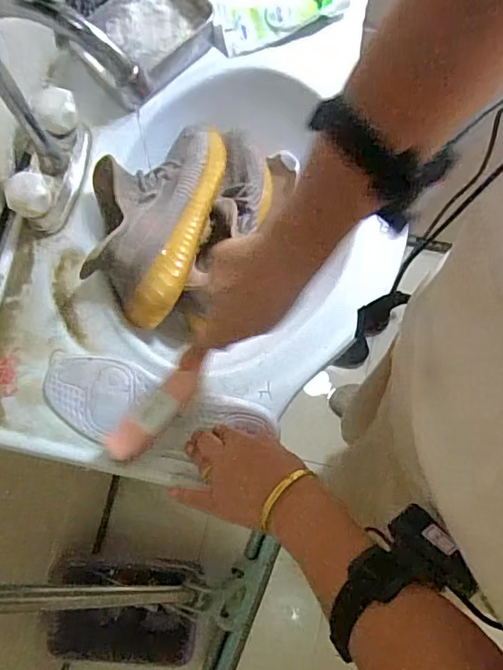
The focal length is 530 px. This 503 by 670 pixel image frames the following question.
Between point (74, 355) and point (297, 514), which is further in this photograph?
point (74, 355)

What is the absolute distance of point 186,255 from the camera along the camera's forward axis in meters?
0.560

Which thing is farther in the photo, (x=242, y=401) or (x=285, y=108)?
(x=285, y=108)

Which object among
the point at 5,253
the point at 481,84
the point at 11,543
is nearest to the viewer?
the point at 481,84

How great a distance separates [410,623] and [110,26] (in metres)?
0.679

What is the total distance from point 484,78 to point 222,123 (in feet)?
1.294

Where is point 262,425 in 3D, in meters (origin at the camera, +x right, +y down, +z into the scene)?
(0.011, 0.091, 0.512)

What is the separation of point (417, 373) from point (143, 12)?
0.566m

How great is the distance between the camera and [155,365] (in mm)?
550

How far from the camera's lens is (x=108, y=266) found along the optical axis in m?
0.565

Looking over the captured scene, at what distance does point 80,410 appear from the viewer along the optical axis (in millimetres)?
530

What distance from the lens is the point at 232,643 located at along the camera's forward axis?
3.370ft

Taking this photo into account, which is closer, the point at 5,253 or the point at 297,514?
the point at 297,514

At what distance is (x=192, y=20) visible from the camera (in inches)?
26.13

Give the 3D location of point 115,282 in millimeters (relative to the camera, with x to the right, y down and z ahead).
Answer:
(-142, -50, 574)

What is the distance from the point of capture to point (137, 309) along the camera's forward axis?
0.571 m

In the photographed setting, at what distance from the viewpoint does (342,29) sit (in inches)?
26.39

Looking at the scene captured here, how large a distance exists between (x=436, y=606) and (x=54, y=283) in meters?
0.479

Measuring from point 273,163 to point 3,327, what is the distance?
0.373 metres

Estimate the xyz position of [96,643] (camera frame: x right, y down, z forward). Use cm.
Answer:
(-27.4, 54.6, 87.5)

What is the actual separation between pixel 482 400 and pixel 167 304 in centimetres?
37.0

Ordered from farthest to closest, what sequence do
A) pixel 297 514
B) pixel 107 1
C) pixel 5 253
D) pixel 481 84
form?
pixel 107 1
pixel 5 253
pixel 297 514
pixel 481 84

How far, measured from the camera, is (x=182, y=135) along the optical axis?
672 millimetres
